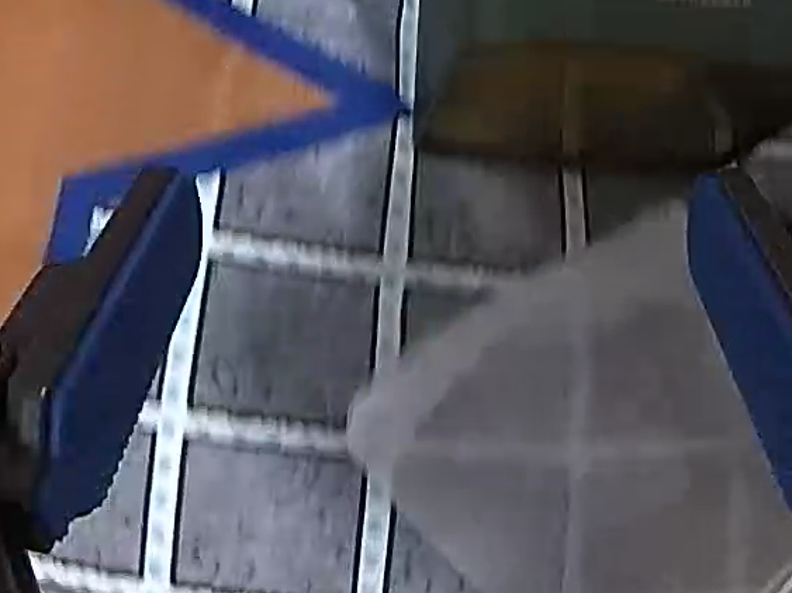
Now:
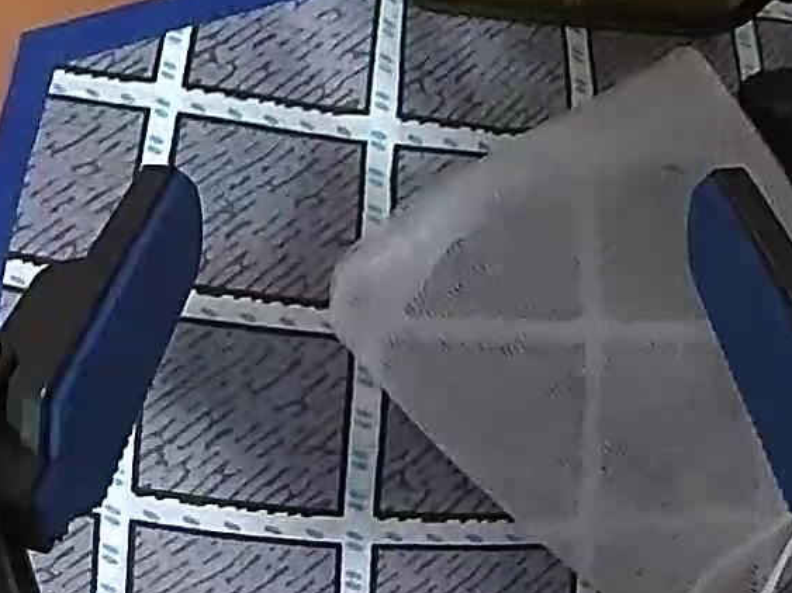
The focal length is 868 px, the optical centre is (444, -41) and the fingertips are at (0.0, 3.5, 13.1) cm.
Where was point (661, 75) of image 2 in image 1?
[650, 221]
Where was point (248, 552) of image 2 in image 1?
out of view
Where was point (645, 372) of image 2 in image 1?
[625, 487]
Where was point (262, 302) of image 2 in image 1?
[286, 424]
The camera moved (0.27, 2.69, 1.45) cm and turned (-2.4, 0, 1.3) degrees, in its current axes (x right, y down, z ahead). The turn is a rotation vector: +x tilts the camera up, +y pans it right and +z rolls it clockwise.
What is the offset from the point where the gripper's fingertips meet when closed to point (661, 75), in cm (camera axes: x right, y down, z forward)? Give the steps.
In image 1: (650, 221)
Lens distortion: too large to triangulate
Depth ≈ 17.4 cm
Right of the camera ≈ 4.5 cm
Down from the camera ≈ 2.4 cm
From the fingertips = (right, down, depth) − fingertips = (4.5, 2.4, 17.4) − (0.0, 3.5, 13.1) = (4.5, -1.1, 4.3) cm
Is that point where the fingertips would close? no
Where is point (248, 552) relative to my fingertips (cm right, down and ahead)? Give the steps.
In image 1: out of view, so can't triangulate
Depth ≈ 12.2 cm
Right of the camera ≈ -3.4 cm
Down from the camera ≈ 10.3 cm
From the fingertips = (right, down, depth) − fingertips = (-3.4, 10.3, 12.2) − (0.0, 3.5, 13.1) = (-3.4, 6.8, -0.9) cm
Is that point where the fingertips would close? no
